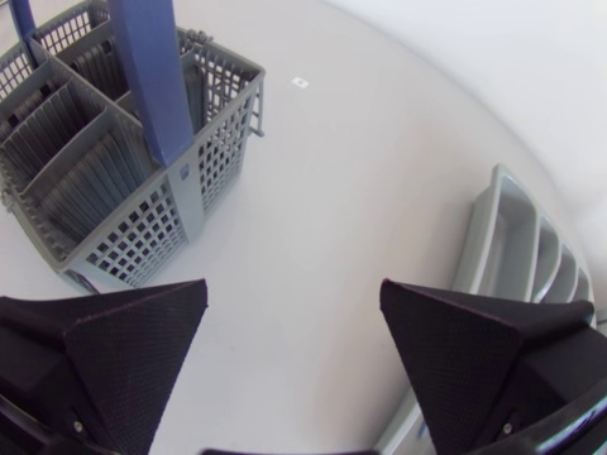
1. Give the depth of the point at (275, 351) relative to the camera.
a: 4.5 cm
b: 20.7 cm
c: 9.6 cm
b: 20.7 cm
2. How far away does the point at (315, 108) sit from the point where this was shot?
a: 19.3 cm
b: 7.6 cm
c: 12.1 cm
d: 30.7 cm
d: 30.7 cm
3. Out of the point at (420, 283) and the point at (211, 205), which one is the farther away?
a: the point at (211, 205)
b: the point at (420, 283)
b: the point at (420, 283)
4. Does the point at (388, 240) appear closer to the camera than the point at (484, 57) in this picture?
a: Yes
b: No
a: Yes
5. distance from camera to the point at (391, 171)?
a: 13.8 cm
b: 30.1 cm
c: 2.9 cm
d: 6.3 cm
b: 30.1 cm
